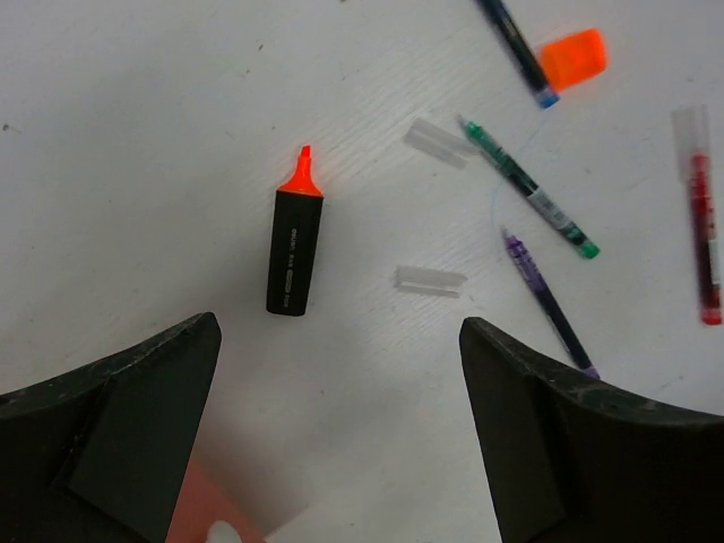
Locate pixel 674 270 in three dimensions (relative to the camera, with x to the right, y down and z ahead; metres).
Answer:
(0.212, -0.003, 0.290)

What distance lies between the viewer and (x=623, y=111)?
0.27m

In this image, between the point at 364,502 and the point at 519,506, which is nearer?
the point at 519,506

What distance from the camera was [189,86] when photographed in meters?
0.26

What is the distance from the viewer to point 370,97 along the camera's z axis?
26.2 centimetres

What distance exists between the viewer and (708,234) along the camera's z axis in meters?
0.28

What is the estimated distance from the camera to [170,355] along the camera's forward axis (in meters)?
0.11

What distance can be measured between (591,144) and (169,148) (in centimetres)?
25.6

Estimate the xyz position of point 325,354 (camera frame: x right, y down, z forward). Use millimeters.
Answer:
(-18, 50, 285)

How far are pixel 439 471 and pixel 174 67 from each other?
30.5 centimetres

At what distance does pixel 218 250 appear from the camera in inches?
10.66

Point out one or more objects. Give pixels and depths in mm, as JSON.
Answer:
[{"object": "black highlighter", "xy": [293, 255], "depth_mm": 260}]

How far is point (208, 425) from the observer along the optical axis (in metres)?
0.29

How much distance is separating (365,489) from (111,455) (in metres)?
0.25

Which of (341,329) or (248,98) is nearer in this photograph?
(248,98)

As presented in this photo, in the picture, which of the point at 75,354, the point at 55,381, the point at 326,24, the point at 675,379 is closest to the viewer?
the point at 55,381

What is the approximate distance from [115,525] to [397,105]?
0.24 meters

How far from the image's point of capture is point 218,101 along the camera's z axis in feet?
0.84
